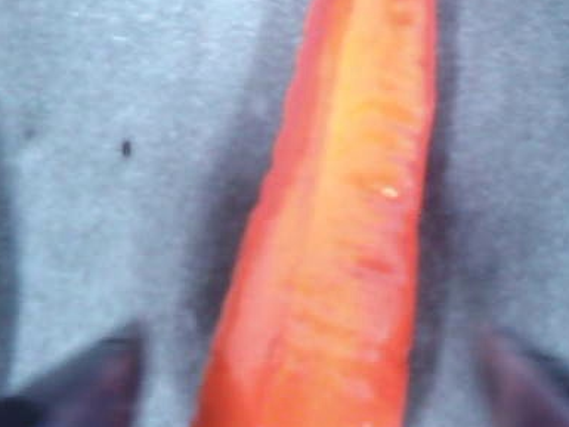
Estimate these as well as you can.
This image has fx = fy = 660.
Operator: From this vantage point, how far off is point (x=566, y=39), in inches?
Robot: 5.7 in
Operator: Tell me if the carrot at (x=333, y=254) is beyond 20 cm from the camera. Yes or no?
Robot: No
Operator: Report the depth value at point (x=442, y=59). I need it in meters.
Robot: 0.150 m
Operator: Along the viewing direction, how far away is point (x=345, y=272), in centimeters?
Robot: 12.1 cm
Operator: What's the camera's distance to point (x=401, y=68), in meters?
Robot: 0.128 m
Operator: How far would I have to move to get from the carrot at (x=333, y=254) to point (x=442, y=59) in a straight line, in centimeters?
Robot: 5.8 cm
